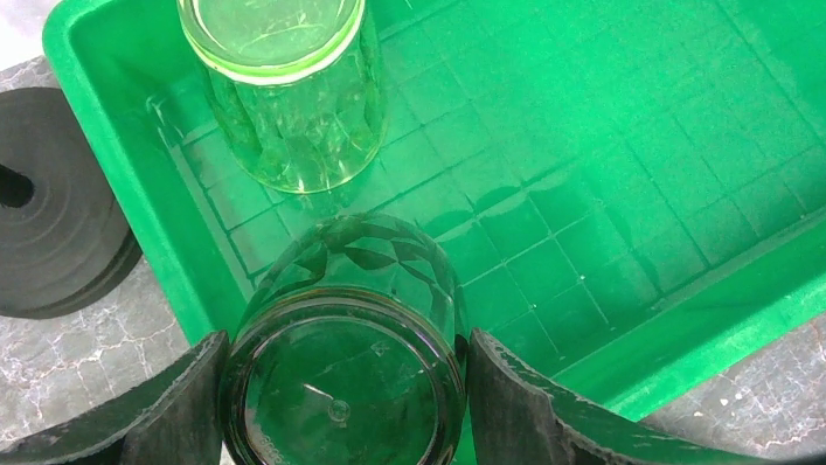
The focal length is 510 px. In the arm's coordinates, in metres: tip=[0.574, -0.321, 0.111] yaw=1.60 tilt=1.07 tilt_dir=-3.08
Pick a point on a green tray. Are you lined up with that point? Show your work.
Green tray: at (613, 152)
Going straight down, the gripper lands at: (350, 346)
Error right in the image ≈ 0.123 m
Error up in the image ≈ 0.098 m
Image right, in the arm's axes = (cos(yaw), sin(yaw)) = (cos(1.60), sin(1.60)) = (-0.029, 1.000)
Image up, in the arm's axes = (-sin(yaw), cos(yaw)) = (-1.000, -0.029)
Move = error right * image right + error up * image up = 0.123 * (-0.029, 1.000) + 0.098 * (-1.000, -0.029) = (-0.102, 0.120) m
Target = tip + move = (0.574, -0.321) + (-0.102, 0.120) = (0.472, -0.201) m
Distance to move = sqrt((-0.102)^2 + 0.120^2) = 0.157 m
Lined up (within 0.02 m)? 0.157 >= 0.02, so no
